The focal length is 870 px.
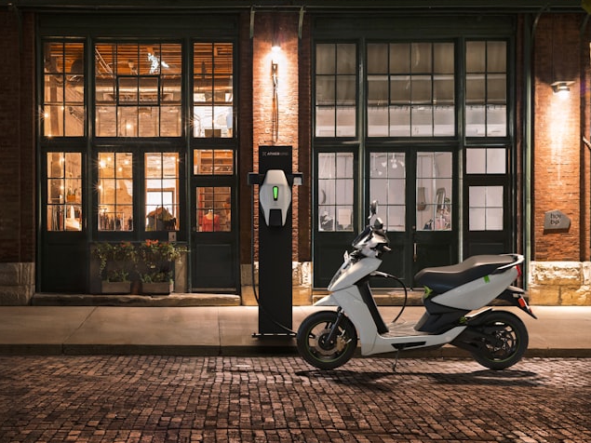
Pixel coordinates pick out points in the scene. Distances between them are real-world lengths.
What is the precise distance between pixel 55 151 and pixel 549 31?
908cm

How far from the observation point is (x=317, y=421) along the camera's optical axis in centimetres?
696

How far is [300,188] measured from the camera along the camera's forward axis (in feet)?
50.2

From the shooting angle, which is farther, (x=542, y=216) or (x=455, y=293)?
(x=542, y=216)

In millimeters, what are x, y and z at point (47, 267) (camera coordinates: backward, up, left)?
(-15479, -836, 4507)

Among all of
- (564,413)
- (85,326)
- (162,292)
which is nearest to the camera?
(564,413)

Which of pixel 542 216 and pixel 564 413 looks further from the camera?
pixel 542 216

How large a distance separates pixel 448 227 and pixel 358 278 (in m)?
6.90

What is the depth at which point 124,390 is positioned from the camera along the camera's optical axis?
26.6 feet

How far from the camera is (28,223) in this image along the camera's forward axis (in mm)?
15234

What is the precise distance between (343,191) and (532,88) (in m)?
3.76

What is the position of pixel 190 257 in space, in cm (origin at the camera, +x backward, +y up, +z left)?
(-1564, -65, 191)

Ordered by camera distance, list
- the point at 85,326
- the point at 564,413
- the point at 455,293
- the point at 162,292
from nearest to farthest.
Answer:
the point at 564,413 < the point at 455,293 < the point at 85,326 < the point at 162,292

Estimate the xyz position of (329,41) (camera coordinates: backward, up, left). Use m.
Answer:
(-15.89, 3.27, -0.60)

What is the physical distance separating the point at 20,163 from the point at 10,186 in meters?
0.44

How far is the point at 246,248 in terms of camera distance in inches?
610

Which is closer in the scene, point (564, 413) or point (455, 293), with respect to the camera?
point (564, 413)

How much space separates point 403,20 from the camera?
51.9 feet

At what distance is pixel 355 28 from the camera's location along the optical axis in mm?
15824

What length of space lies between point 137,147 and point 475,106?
617 cm

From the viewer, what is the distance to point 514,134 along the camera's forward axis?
16.0 meters

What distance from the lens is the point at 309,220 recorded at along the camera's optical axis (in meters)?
15.5

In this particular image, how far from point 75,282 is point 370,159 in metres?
5.78
